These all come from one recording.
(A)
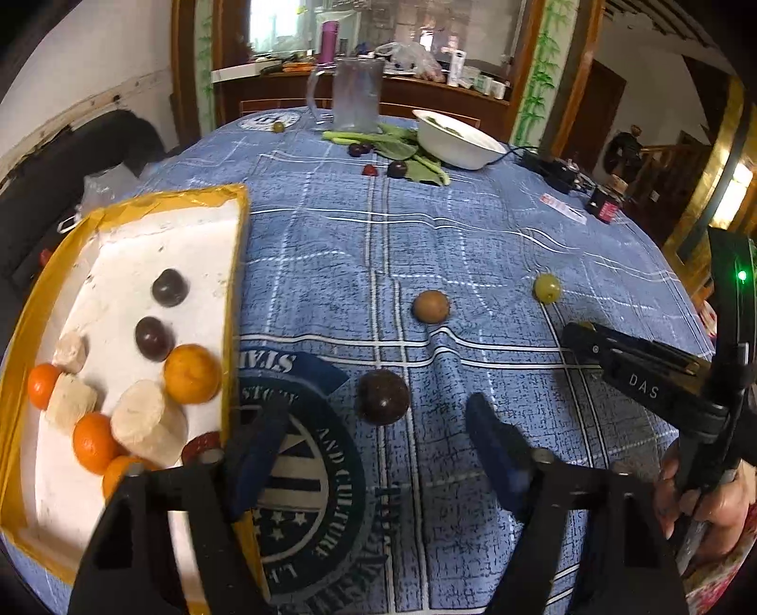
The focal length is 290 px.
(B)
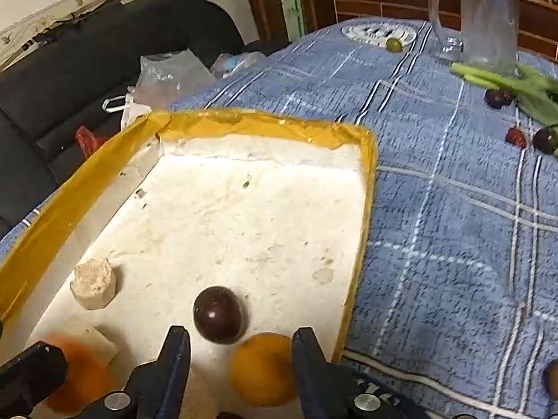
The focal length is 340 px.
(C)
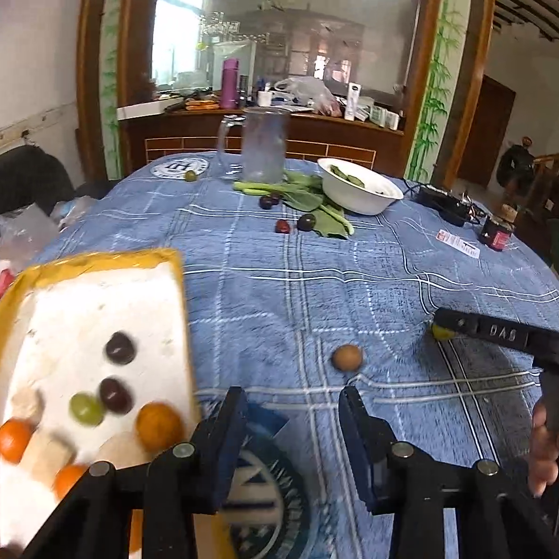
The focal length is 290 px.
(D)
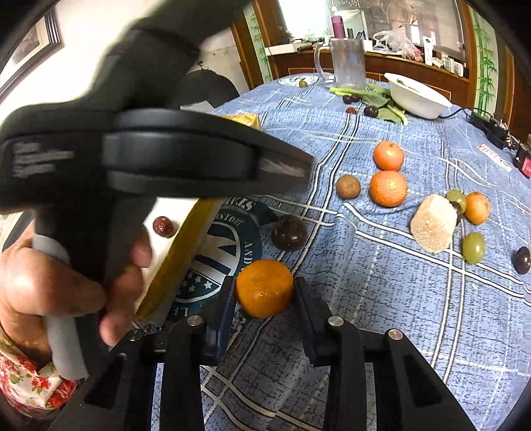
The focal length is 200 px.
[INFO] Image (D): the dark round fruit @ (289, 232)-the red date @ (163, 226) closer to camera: dark round fruit
